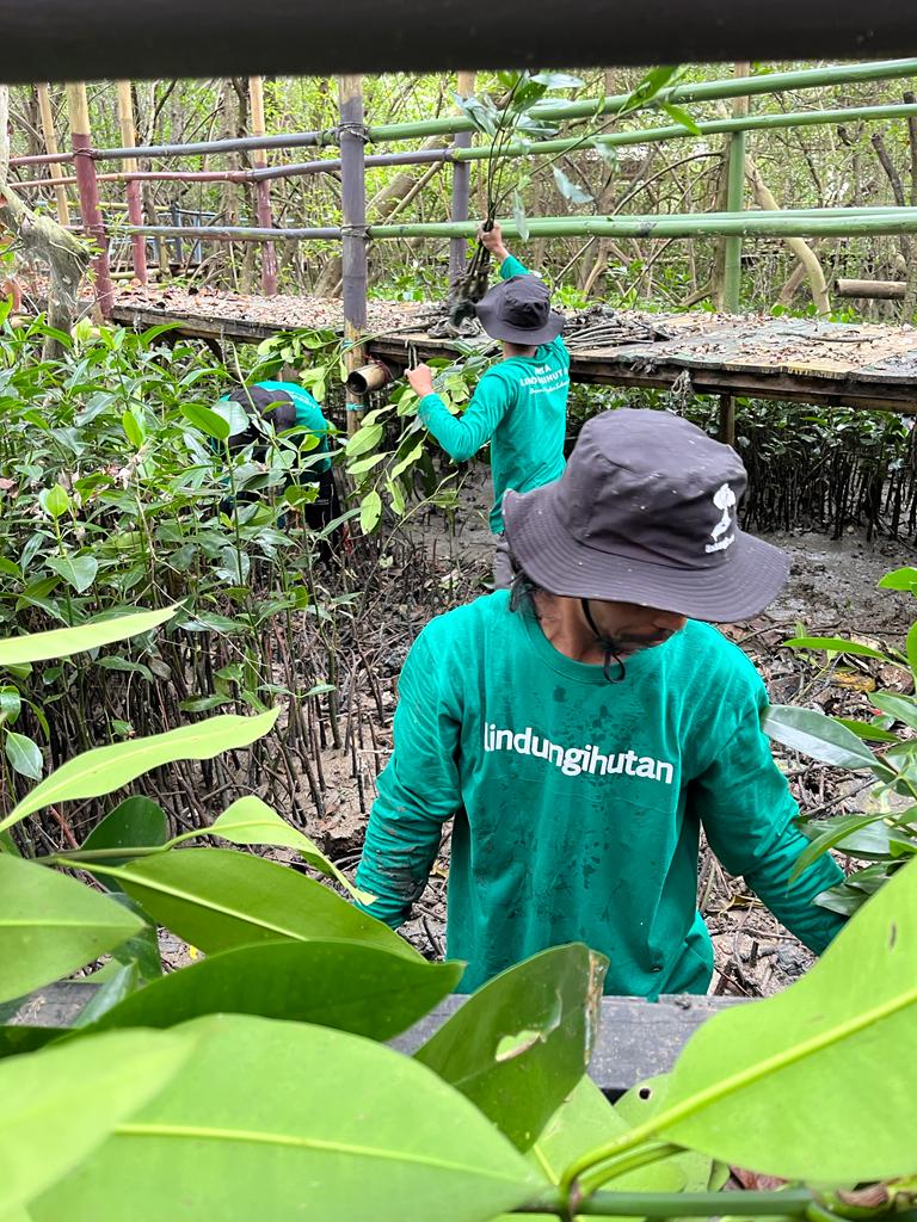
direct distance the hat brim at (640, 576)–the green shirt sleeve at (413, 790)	0.43 m
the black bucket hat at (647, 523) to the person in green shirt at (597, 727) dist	0.28 m
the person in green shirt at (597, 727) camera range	1.92 m
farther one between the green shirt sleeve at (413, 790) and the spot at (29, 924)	The green shirt sleeve at (413, 790)
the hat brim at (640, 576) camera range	1.77 m
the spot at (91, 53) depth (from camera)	0.92 m
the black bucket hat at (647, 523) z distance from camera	1.77 m
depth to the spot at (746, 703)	1.91 m
